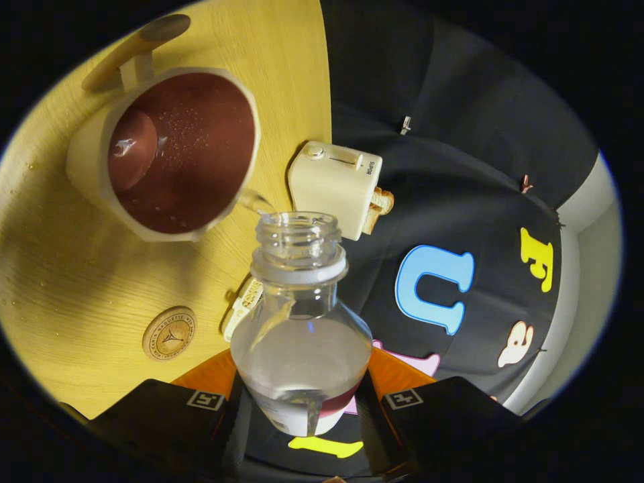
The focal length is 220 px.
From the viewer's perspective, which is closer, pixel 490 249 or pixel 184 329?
pixel 184 329

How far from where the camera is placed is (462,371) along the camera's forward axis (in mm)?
538

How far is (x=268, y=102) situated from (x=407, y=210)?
65.1 centimetres

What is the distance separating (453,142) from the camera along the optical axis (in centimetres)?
86.4

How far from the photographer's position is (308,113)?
1.353 feet

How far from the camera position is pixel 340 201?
39.4 cm

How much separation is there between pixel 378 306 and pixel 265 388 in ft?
2.049

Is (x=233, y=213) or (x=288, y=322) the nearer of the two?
(x=288, y=322)

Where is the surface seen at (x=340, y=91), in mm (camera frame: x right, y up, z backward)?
(107, 833, -822)

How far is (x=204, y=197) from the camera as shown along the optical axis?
0.095m

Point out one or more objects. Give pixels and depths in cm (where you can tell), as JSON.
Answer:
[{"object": "wooden table", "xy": [59, 282]}, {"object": "bottle", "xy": [300, 335], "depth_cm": 7.8}]

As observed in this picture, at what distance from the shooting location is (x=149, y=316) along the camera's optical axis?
160mm

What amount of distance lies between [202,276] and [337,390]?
23.6 centimetres

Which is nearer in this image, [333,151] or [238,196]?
[238,196]

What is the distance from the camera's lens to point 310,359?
74mm

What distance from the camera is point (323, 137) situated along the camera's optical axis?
56.1cm

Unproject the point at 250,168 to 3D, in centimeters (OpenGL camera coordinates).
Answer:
(-3.4, 4.1, -9.7)

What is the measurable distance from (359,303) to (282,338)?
60.7 cm
